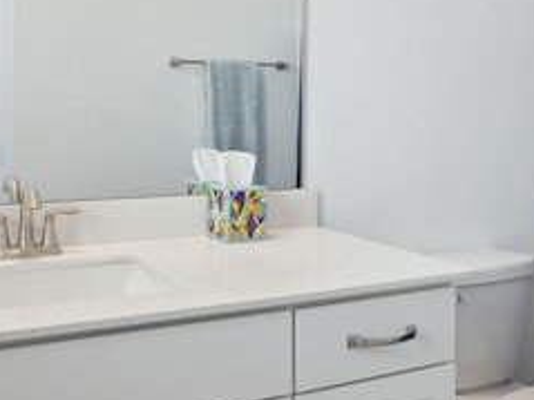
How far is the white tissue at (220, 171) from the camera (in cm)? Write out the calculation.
Endpoints: (192, 163), (256, 169)
Actual size ≈ 15.5 cm
Size in pixels = sqrt((256 - 192)^2 + (169 - 163)^2) = 64 px
Focal length ≈ 640 px
Distance = focal length * actual size / size in pixels = 640 * 15.5 / 64 = 155.0 cm
